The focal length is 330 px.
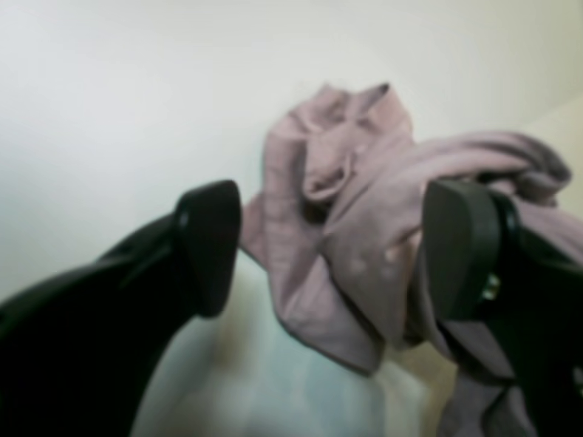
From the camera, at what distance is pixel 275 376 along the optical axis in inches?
7.40

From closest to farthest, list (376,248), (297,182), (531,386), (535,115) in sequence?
(531,386) → (376,248) → (297,182) → (535,115)

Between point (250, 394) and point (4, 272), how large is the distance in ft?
0.412

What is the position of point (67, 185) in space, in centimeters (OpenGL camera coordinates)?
(-10.2, 1.5, -16.6)

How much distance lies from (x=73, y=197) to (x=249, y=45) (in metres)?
0.128

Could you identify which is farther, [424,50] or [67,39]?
[424,50]

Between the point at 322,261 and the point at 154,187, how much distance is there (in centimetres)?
9.8

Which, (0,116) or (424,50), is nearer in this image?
(0,116)

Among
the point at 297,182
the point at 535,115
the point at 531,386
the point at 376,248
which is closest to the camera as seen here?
the point at 531,386

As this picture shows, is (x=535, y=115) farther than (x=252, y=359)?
Yes

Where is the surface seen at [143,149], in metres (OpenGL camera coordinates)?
(-0.074, 0.035, -0.179)

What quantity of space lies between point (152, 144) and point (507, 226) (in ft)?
0.550

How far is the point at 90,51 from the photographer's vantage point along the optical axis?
0.571ft

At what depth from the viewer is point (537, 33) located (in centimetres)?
35.8

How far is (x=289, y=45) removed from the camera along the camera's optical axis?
0.710 ft

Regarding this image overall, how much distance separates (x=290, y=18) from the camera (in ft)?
0.718

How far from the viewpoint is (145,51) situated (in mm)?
183

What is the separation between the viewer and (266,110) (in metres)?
0.205

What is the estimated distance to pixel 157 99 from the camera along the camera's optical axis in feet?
0.601

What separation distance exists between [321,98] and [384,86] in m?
0.045

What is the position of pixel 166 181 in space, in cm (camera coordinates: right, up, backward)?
(-6.4, 1.9, -18.1)

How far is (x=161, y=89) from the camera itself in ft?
0.605

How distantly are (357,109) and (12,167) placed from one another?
0.182 metres
